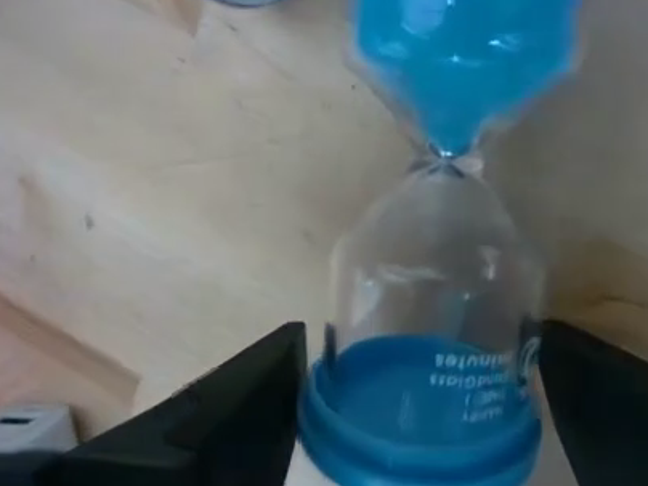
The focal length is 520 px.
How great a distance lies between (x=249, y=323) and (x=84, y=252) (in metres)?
0.049

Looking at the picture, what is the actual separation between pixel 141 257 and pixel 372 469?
83mm

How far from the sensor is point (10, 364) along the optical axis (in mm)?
162

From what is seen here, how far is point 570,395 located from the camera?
0.088 metres

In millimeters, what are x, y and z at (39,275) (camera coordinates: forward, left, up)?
(149, 77, -9)

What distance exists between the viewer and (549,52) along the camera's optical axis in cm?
6.8

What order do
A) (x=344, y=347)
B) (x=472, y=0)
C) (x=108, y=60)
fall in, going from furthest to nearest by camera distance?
(x=108, y=60) > (x=344, y=347) > (x=472, y=0)

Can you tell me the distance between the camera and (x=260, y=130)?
11.6 cm

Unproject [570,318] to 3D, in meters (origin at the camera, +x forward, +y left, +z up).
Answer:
(0.102, -0.051, -0.016)

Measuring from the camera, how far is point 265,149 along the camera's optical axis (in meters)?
0.117

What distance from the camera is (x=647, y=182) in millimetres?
91

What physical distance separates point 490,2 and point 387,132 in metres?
0.043

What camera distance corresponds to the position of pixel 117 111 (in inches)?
5.05

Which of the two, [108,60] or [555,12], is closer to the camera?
[555,12]

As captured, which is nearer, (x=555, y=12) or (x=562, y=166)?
(x=555, y=12)

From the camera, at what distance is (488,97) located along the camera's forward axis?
0.231 feet

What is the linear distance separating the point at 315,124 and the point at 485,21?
0.168ft
